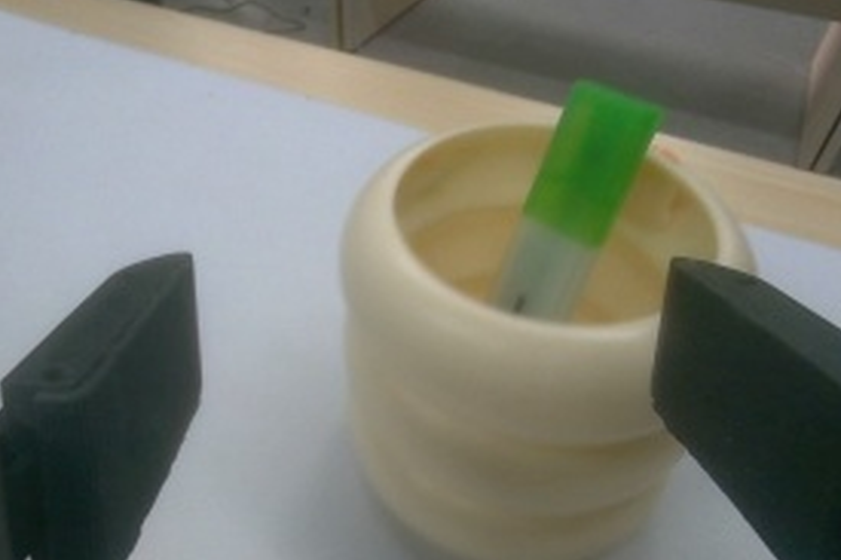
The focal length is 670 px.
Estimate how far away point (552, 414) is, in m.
0.140
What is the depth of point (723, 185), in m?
0.371
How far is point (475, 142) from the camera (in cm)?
19.8
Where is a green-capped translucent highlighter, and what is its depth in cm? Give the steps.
Pixel: (607, 123)
Edges: (533, 187), (612, 221)
Size in the image = √((612 − 533)² + (221 − 187)²) = 86 px
Physical size ≈ 2.3 cm
Distance from the camera = focal length × physical size ÷ size in the image = 670 × 2.3 ÷ 86 = 17.9 cm
